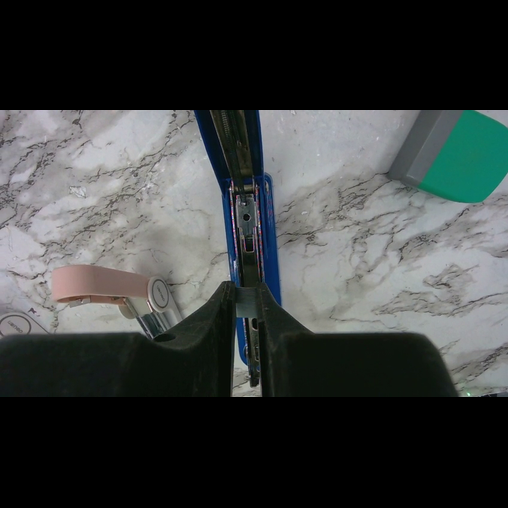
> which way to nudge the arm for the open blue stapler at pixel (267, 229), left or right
Right
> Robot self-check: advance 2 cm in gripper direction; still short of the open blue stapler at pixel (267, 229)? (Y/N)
Y
